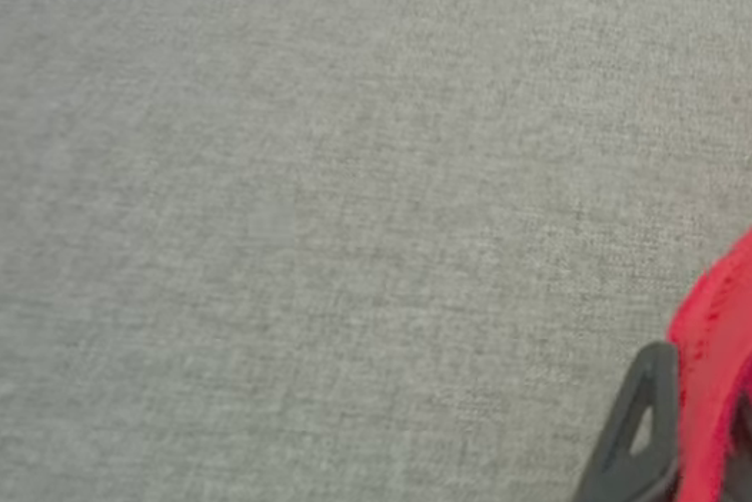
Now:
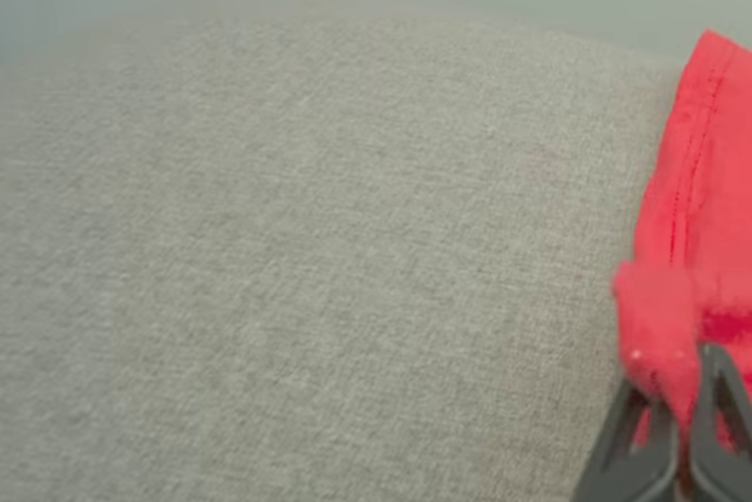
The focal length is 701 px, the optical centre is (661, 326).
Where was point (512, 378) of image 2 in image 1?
[364, 180]
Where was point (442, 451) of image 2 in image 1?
[274, 266]
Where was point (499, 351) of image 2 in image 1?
[350, 151]
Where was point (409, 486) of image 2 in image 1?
[232, 308]
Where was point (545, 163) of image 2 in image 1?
out of view
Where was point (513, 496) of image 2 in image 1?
[359, 310]
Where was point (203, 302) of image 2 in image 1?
[4, 130]
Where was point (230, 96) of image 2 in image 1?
out of view
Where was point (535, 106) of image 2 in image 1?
out of view
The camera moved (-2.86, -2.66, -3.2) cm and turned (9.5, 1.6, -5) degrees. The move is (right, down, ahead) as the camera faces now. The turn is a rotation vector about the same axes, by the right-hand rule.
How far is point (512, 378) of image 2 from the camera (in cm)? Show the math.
In image 1: (364, 180)
Lens distortion: small
Corrected for the turn = (364, 180) rotated by (-9.5, -1.6, 5) degrees = (357, 271)
Shift in x = 357 − 512 = -155 px
Pixels from centre = 357 − 661 = -304 px
Depth = (focal length × move right − pixels from centre × move ahead) / shift = (701 × (-2.86) − (-304) × (-3.2)) / (-155) = (-2004.86 − 972.8) / (-155) = -2977.66 / (-155) = 19.2 cm
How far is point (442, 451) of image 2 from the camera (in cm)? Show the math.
In image 1: (274, 266)
Lens distortion: small
Corrected for the turn = (274, 266) rotated by (-9.5, -1.6, 5) degrees = (252, 348)
Shift in x = 252 − 442 = -190 px
Pixels from centre = 252 − 661 = -409 px
Depth = (focal length × move right − pixels from centre × move ahead) / shift = (701 × (-2.86) − (-409) × (-3.2)) / (-190) = (-2004.86 − 1308.8) / (-190) = -3313.66 / (-190) = 17.4 cm
